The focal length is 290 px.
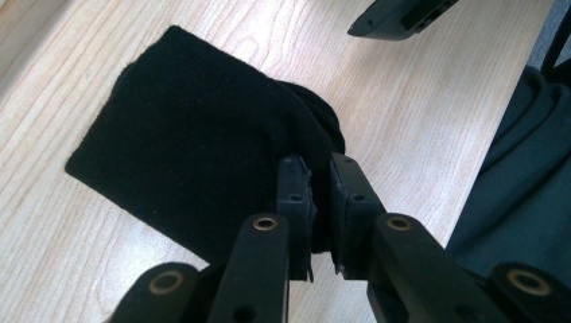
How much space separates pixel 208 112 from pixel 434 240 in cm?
7.5

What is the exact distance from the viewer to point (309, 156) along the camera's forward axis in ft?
0.315

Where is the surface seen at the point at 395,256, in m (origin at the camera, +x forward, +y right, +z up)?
(0.060, 0.023, -0.020)

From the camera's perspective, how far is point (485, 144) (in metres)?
0.149

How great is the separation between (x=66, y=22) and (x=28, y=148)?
6.2 cm

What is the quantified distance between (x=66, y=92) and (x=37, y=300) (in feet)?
0.307

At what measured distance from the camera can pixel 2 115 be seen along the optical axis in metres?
0.132

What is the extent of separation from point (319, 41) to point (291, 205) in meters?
0.104

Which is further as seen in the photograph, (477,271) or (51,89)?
(477,271)

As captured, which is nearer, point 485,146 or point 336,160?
point 336,160

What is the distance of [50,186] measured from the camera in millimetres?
131

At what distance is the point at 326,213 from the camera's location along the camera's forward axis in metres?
0.095

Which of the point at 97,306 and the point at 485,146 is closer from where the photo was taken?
the point at 97,306

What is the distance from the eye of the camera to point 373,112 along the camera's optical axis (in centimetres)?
14.6

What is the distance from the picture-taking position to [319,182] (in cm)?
9.5

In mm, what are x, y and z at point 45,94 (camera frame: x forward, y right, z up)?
(134, -112, 31)

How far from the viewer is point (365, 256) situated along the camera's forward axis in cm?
7.9

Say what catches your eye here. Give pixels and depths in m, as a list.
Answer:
- black folded cloth (189, 135): 0.097 m
- dark sleeve (525, 189): 0.207 m
